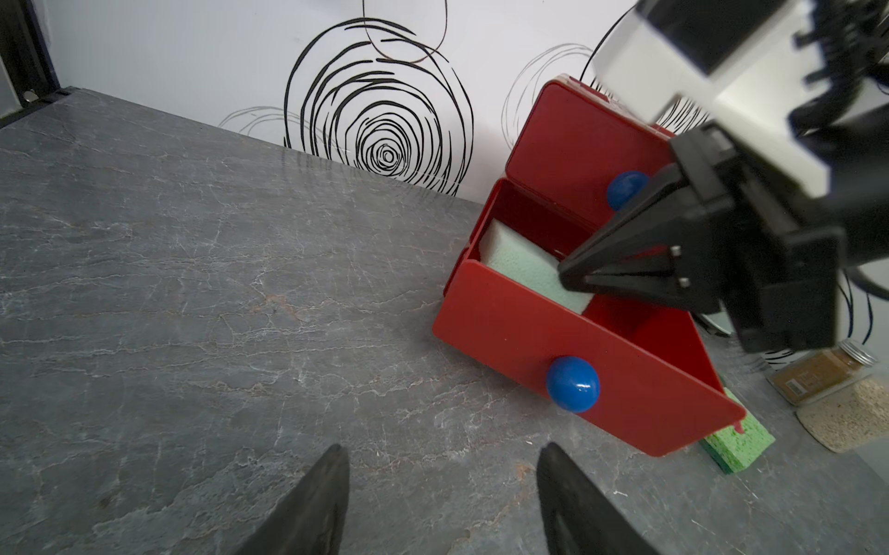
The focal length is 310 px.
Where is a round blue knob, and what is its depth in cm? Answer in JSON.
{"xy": [572, 378], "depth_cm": 18.1}
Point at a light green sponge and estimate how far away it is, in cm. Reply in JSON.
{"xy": [510, 255], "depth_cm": 23.8}
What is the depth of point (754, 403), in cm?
47.2
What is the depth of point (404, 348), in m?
0.298
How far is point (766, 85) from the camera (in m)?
0.103
